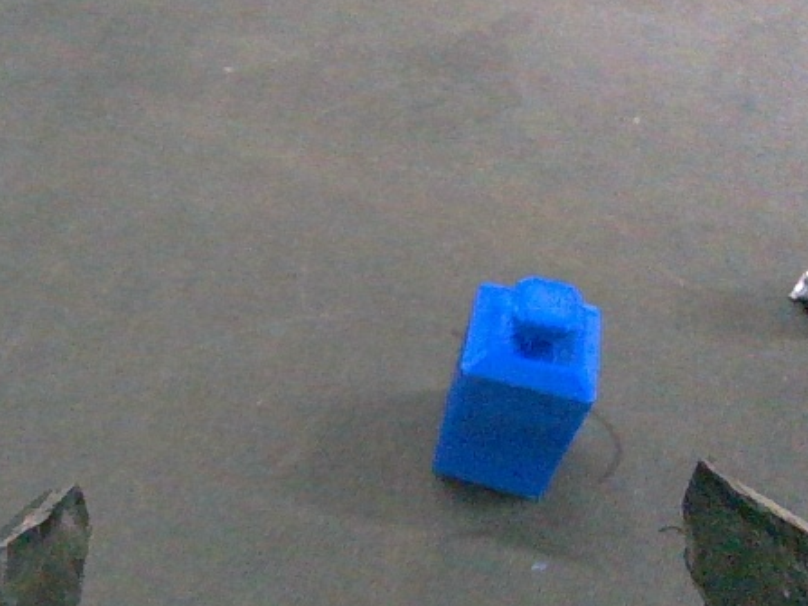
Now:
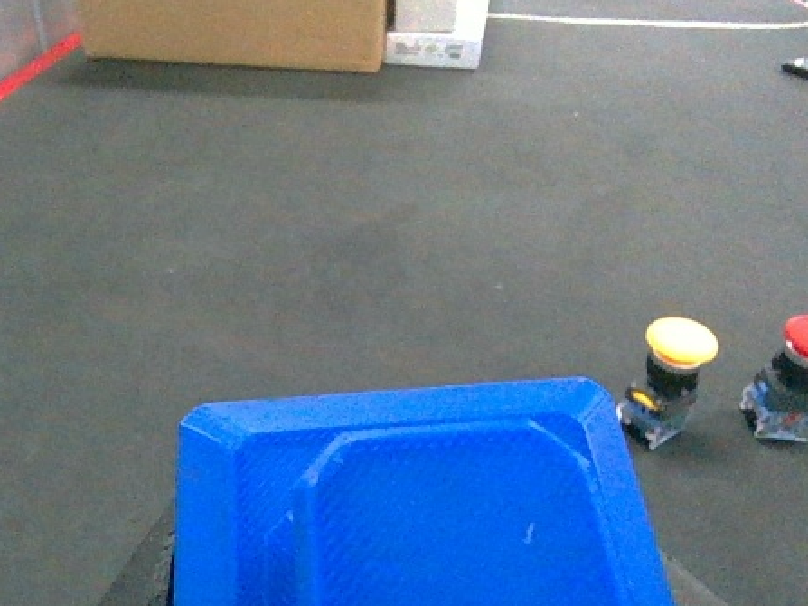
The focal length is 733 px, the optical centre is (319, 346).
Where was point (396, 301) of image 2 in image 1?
[508, 126]
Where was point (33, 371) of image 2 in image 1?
[58, 176]
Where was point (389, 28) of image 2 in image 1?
out of view
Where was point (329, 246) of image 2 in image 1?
[423, 57]
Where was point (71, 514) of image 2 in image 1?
[103, 351]
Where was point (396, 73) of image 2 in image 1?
out of view
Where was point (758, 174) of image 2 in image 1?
out of view
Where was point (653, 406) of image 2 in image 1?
out of view
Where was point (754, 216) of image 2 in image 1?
out of view
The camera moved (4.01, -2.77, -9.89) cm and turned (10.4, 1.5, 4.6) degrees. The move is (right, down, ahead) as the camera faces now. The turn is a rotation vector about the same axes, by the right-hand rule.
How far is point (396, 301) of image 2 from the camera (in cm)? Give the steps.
Match in image 1: (508, 126)
Lens distortion: small
Without the rotation = (508, 126) rotated by (-10.4, -1.5, -4.6) degrees = (469, 253)
Parallax in x = 469 - 396 = 73 px
Pixels from centre = 469 - 319 = 150 px
Depth = (focal length × move right - pixels from centre × move ahead) / parallax = (733 × 4.01 - 150 × (-9.89)) / 73 = (2939.33 - (-1483.5)) / 73 = 4422.83 / 73 = 60.6 cm
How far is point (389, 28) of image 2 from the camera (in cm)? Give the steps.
Match in image 1: out of view, so can't triangulate
Depth by eye ≈ 109.2 cm
